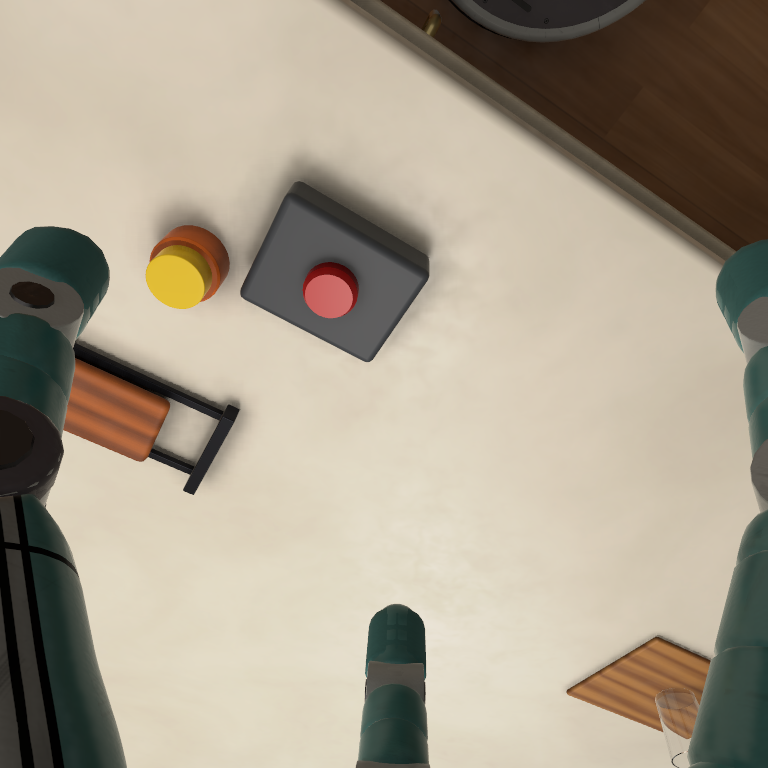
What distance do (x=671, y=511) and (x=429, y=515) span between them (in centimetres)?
31.9

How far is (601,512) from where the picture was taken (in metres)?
0.755

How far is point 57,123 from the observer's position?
51.3 centimetres

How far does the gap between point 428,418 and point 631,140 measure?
1.043 meters

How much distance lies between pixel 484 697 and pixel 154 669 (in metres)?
0.627

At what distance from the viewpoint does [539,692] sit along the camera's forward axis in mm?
1033

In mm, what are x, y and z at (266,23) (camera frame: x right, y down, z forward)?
(-95, -293, 458)

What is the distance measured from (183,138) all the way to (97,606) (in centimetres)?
81.2

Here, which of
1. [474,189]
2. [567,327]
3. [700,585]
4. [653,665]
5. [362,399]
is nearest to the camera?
[474,189]

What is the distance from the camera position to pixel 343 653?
3.277ft

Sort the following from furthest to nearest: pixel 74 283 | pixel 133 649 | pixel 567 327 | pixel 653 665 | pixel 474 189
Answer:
1. pixel 133 649
2. pixel 653 665
3. pixel 567 327
4. pixel 474 189
5. pixel 74 283

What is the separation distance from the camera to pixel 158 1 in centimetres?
45.4

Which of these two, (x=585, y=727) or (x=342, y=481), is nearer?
(x=342, y=481)

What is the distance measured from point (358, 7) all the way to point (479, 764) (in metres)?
1.384

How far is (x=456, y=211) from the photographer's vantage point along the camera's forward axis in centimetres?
53.6

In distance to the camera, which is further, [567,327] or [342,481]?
[342,481]

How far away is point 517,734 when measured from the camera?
3.714 feet

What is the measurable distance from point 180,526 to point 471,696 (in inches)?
25.17

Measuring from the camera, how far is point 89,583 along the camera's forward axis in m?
0.925

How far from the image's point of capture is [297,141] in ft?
1.668

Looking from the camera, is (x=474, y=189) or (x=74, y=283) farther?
(x=474, y=189)

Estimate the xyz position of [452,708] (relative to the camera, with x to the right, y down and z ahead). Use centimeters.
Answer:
(13.2, 62.6, 108.8)

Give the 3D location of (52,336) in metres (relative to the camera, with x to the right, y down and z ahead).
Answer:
(-0.046, -0.007, 0.078)
